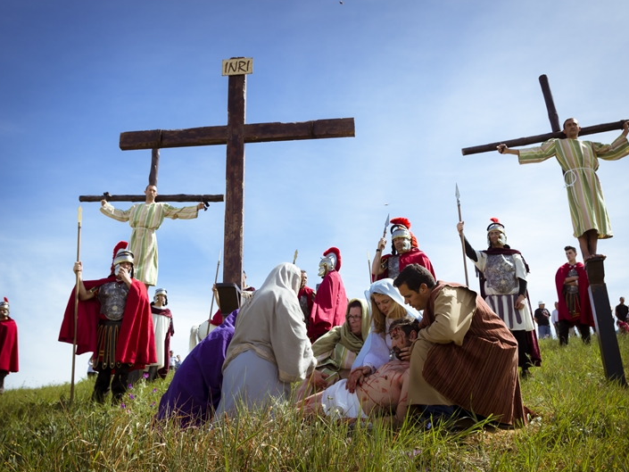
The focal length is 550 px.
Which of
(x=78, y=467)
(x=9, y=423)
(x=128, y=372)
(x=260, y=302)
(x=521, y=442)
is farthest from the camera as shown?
(x=128, y=372)

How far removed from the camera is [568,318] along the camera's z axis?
9.91 m

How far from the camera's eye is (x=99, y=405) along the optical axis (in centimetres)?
592

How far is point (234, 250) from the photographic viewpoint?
645cm

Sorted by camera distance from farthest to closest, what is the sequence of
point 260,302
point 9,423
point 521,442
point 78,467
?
point 9,423 > point 260,302 > point 521,442 > point 78,467

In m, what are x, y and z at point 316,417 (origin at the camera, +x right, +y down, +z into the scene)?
(0.01, 1.01, 3.05)

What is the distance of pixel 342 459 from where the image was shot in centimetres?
262

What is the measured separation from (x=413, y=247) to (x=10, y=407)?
578cm

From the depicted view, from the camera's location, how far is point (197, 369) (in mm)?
4480

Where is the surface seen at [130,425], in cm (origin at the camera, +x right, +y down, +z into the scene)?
(-96, 99, 286)

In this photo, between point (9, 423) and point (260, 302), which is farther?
point (9, 423)

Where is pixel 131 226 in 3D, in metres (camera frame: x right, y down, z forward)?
(-2.73, -0.15, 8.18)

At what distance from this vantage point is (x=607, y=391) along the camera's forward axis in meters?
4.75

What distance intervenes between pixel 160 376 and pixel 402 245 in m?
5.28

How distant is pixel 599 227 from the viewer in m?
6.24

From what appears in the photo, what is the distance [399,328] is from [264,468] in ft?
6.69

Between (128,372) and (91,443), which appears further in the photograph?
(128,372)

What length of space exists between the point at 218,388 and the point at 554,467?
2.61 metres

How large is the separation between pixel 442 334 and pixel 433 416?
541 millimetres

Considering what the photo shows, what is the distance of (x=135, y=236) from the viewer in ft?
26.5

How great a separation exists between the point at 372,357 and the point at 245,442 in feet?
7.27

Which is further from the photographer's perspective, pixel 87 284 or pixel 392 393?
pixel 87 284

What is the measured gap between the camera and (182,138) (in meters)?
7.36
